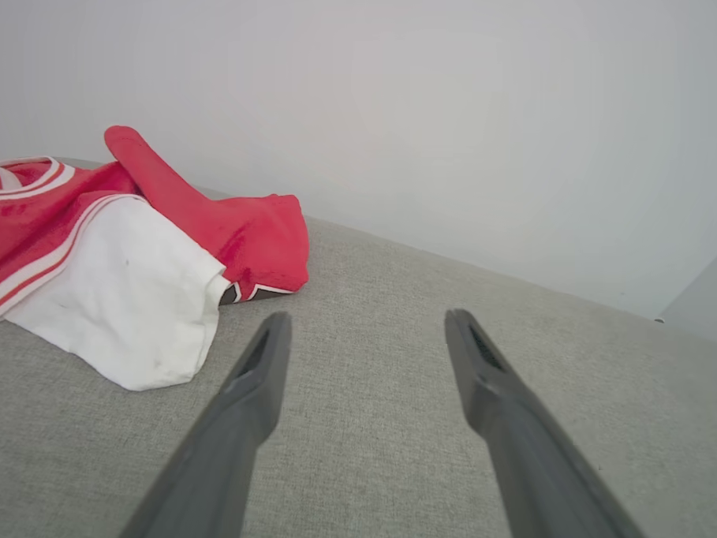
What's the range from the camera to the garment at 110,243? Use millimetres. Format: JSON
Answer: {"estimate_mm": 230}
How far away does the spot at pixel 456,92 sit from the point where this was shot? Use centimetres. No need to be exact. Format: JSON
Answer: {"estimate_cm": 53}
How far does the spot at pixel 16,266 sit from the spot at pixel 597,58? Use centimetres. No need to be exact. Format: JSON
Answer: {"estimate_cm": 65}
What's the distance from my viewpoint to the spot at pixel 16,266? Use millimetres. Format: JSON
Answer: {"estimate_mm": 236}
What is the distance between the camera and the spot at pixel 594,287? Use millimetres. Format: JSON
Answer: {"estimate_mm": 706}
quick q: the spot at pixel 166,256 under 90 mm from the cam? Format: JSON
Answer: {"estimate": false}
